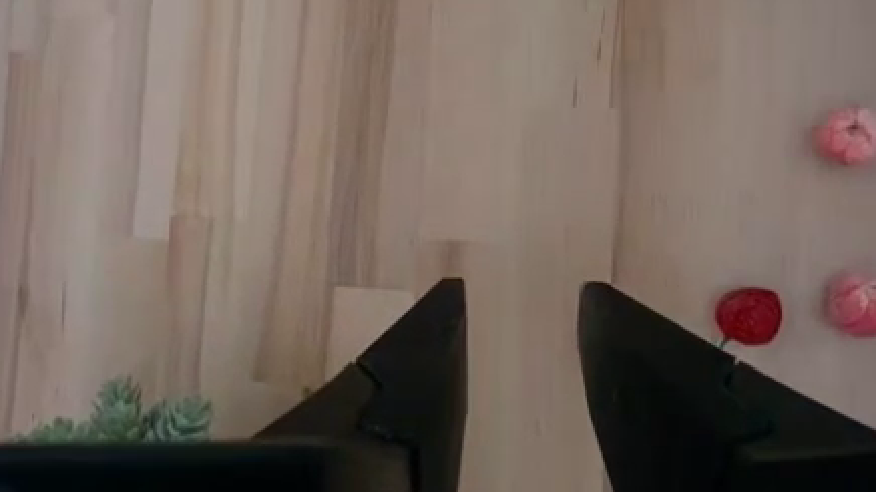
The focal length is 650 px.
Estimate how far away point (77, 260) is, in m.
0.357
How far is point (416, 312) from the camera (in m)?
0.092
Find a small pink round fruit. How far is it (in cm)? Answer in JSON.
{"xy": [862, 300], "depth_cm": 25.8}
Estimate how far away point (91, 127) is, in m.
0.363
